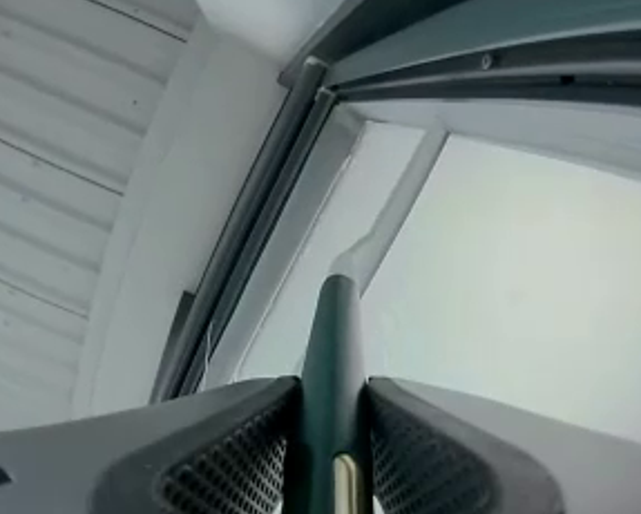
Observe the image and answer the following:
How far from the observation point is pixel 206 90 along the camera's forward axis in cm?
99.8

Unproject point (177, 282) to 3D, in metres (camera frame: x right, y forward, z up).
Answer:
(-0.558, 1.282, -0.107)

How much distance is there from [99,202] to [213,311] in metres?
1.18

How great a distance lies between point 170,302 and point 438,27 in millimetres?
1382

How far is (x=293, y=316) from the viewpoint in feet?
1.47

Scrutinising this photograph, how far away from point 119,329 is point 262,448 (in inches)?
61.08

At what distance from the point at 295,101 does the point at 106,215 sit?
1.31m

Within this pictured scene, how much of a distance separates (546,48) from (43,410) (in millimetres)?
2563

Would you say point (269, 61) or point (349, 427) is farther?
point (269, 61)

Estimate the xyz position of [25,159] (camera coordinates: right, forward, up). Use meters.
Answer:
(-1.303, 1.188, 0.387)

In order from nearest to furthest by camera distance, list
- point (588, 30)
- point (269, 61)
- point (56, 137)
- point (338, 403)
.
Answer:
1. point (588, 30)
2. point (338, 403)
3. point (269, 61)
4. point (56, 137)

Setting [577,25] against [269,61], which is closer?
[577,25]

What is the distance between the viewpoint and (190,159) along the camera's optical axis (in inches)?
43.07

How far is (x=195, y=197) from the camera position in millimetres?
1151

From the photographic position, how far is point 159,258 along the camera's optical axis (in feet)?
4.06

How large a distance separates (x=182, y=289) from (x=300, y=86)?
3.577ft

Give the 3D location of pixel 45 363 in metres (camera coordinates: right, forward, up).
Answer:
(-1.494, 1.566, -0.614)

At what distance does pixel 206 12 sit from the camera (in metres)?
0.63

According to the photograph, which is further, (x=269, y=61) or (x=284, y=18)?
(x=269, y=61)

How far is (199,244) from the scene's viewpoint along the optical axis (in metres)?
1.22

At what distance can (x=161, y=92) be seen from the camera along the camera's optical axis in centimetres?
119.0

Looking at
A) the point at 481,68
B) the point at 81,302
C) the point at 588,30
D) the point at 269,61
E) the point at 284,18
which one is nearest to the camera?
the point at 588,30

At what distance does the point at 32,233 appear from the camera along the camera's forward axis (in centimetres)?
131.5
